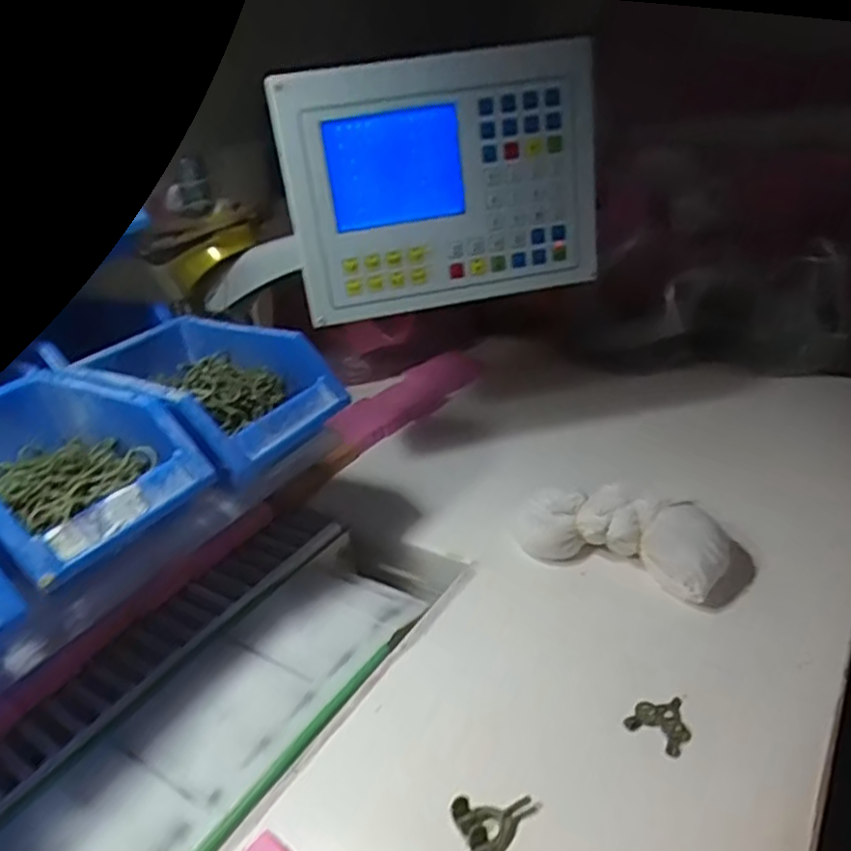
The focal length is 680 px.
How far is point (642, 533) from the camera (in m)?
0.493
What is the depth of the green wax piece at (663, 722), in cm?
39.9
